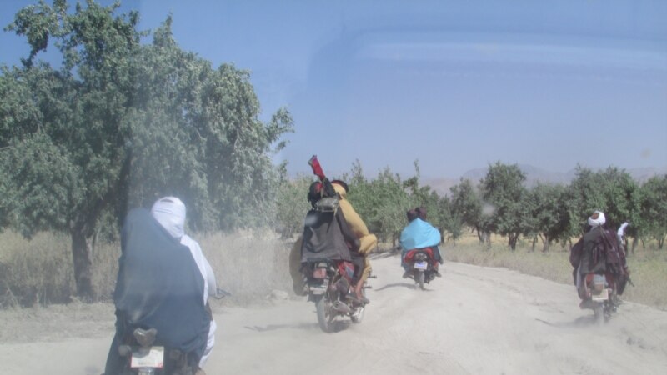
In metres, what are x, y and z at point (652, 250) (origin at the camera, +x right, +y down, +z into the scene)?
(22.64, 4.47, 48.59)

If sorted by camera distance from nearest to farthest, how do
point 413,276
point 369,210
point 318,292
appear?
1. point 318,292
2. point 413,276
3. point 369,210

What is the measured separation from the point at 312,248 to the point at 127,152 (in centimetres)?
377

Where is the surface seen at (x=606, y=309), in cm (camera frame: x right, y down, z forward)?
(439, 197, 1102)

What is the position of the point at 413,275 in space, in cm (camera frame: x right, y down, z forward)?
(178, 196, 1526)

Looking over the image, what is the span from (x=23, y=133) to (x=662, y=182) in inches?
1822

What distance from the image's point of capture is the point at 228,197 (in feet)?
41.4

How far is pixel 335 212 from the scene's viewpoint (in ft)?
31.4

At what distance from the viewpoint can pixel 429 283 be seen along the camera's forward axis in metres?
16.5

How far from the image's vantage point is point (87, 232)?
11.7m

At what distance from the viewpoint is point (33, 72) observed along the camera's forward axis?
11.0m

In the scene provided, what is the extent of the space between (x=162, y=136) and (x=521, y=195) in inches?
1842

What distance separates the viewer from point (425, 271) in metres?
15.2

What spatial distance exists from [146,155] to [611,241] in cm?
763

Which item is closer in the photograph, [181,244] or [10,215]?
[181,244]

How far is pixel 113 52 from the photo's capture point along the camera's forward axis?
36.7 feet

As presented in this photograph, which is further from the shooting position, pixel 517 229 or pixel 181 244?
pixel 517 229

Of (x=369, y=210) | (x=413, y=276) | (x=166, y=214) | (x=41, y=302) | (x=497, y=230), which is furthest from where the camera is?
(x=497, y=230)

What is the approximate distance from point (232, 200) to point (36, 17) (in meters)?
4.48

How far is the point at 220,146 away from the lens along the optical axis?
40.3ft

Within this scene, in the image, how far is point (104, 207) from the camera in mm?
11531

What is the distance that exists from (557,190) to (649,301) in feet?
130

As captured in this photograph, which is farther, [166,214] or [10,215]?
[10,215]
